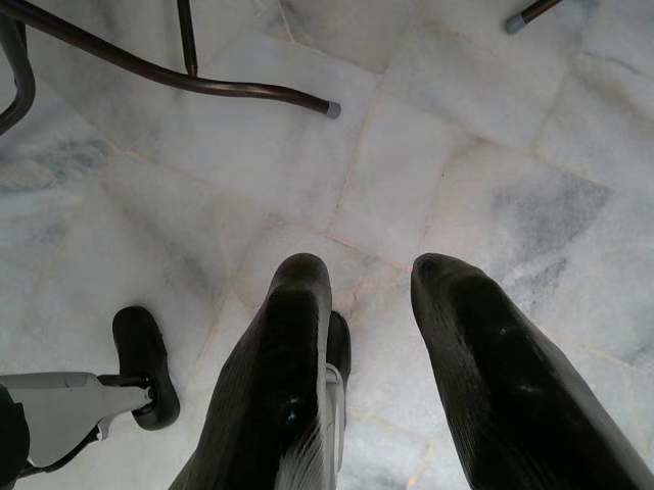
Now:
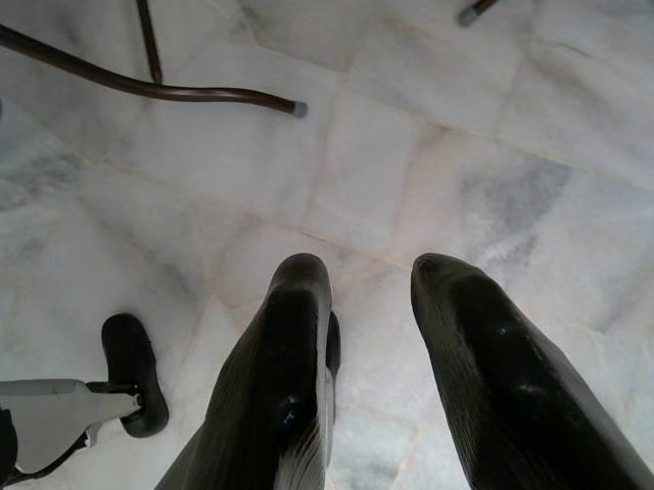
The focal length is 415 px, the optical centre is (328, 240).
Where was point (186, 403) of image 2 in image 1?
[198, 398]
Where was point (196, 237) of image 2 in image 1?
[219, 233]
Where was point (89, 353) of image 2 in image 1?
[105, 341]
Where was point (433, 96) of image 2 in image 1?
[471, 105]
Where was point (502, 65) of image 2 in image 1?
[546, 78]
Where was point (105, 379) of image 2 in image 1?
[117, 371]
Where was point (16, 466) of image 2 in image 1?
[29, 459]
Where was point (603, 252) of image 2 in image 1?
[637, 280]
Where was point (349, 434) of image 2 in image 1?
[360, 444]
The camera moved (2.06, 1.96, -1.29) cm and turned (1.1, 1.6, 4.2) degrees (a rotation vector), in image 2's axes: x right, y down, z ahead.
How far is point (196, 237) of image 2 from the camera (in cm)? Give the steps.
In image 1: (219, 233)
Lens distortion: small
With the camera's turn undone = (219, 233) rotated by (-1.1, -1.6, -4.2) degrees = (207, 249)
Shift in y = 249 - 237 = 12 px
Pixels from centre = 249 - 240 = 9 px
Depth = (focal length * move down - pixels from centre * move ahead) / shift = (415 * 1.96 - 9 * (-1.29)) / 12 = (813.4 - (-11.61)) / 12 = 825.01 / 12 = 68.8 cm
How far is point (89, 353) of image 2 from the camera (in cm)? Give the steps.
In image 1: (105, 341)
Lens distortion: small
With the camera's turn undone = (105, 341) rotated by (-1.1, -1.6, -4.2) degrees = (97, 368)
Shift in y = 368 - 353 = 15 px
Pixels from centre = 368 - 240 = 128 px
Depth = (focal length * move down - pixels from centre * move ahead) / shift = (415 * 1.96 - 128 * (-1.29)) / 15 = (813.4 - (-165.12)) / 15 = 978.52 / 15 = 65.2 cm
